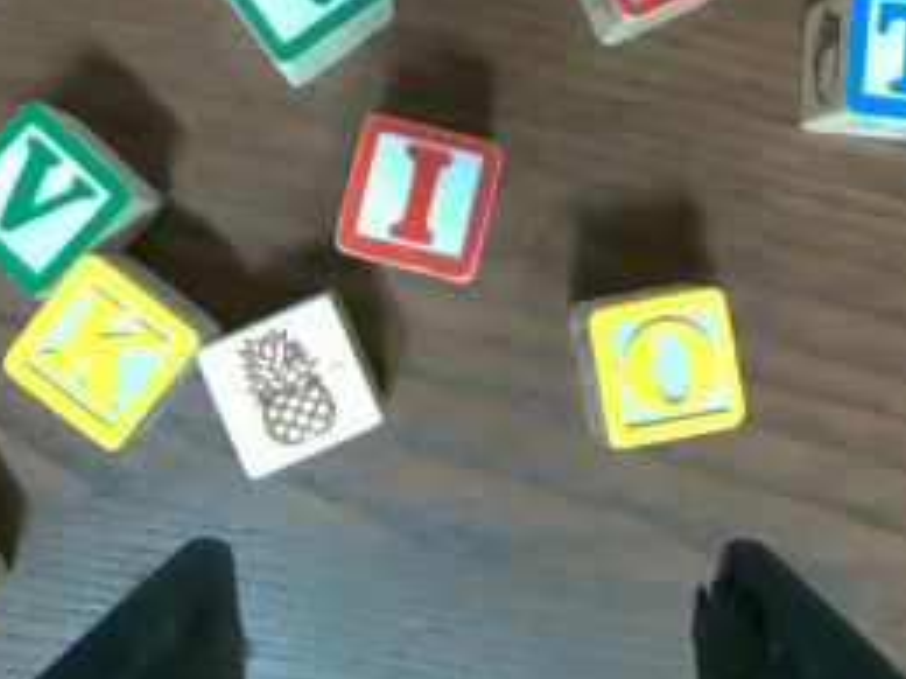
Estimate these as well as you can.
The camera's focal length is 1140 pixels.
Looking at this image, is the yellow-faced cube at (659, 372) placed to the right or the left of the pineapple-picture cube at (288, 372)? right
Considering only width, is the yellow-faced cube at (659, 372) narrow enough to pass between fingers opened to 2 centimeters? Yes or no? no
Hey, can you tell me if the pineapple-picture cube at (288, 372) is narrower than 2 centimeters? Yes or no? no
